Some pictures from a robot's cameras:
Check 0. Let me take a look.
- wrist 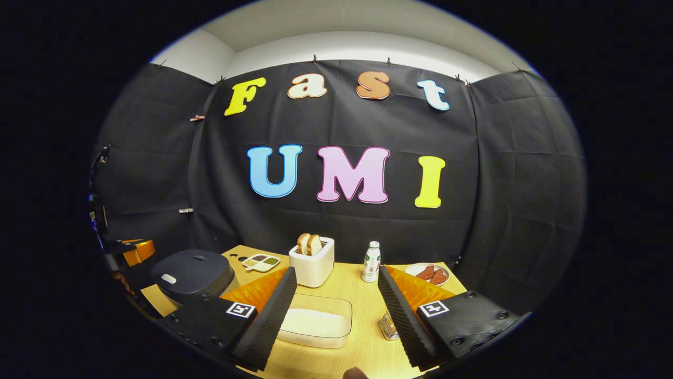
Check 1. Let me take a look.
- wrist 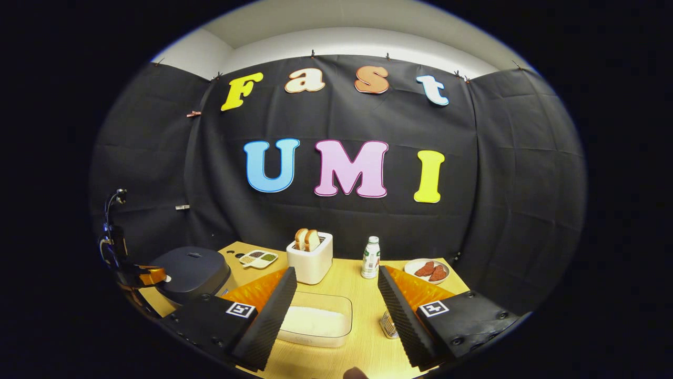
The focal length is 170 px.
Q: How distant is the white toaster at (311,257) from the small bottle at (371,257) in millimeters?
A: ~226 millimeters.
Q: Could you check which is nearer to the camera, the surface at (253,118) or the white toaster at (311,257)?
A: The white toaster at (311,257).
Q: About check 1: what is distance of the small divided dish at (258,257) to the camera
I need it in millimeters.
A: ~664 millimeters.
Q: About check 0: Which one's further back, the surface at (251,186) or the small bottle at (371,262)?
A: The surface at (251,186).
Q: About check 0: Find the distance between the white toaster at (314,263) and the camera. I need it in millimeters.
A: ~536 millimeters.
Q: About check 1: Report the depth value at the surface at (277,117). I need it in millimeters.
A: ~796 millimeters.
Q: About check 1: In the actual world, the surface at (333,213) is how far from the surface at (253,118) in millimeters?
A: ~761 millimeters.
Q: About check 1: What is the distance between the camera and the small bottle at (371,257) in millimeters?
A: ~590 millimeters.
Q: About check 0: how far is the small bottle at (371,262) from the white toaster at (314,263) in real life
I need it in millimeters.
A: ~221 millimeters.
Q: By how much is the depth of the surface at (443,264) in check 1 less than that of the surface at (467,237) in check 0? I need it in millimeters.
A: 238 millimeters.
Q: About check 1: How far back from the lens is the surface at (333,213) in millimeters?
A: ~852 millimeters.
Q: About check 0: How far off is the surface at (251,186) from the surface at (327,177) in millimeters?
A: ~426 millimeters.
